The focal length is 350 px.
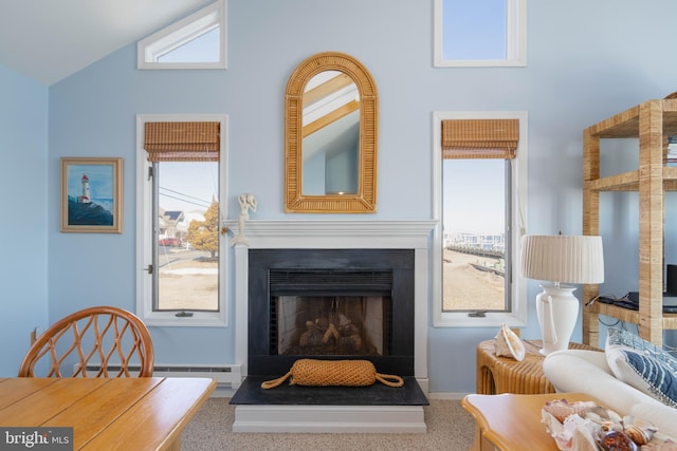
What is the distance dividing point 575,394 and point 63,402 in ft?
5.50

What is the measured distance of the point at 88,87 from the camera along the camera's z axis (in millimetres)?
2654

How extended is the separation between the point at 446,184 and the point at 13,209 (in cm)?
307

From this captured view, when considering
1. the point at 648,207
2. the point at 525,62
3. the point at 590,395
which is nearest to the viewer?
the point at 590,395

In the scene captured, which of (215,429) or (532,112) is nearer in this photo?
(215,429)

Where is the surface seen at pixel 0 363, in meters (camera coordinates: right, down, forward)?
(-2.25, 0.92, 2.36)

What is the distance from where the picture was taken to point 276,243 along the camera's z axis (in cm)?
258

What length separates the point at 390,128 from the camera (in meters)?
2.61

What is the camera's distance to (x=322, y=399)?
2209 millimetres

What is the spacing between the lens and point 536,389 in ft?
5.74

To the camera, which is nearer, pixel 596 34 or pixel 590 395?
pixel 590 395

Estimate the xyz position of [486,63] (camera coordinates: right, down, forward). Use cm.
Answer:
(108, -119, 261)

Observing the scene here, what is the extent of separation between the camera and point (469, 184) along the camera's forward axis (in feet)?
8.97

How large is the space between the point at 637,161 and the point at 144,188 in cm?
366

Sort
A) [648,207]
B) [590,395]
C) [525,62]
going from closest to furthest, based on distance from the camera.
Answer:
[590,395] < [648,207] < [525,62]

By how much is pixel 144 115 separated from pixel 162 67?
0.38 meters

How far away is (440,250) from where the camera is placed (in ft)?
8.64

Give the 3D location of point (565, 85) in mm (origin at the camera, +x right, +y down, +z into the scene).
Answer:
(1673, -1037, 2615)

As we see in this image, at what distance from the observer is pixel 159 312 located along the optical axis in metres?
2.73

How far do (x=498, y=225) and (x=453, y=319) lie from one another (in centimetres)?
80

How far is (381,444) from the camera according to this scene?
2.05 metres

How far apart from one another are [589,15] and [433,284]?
2.29 meters

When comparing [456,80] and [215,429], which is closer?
[215,429]
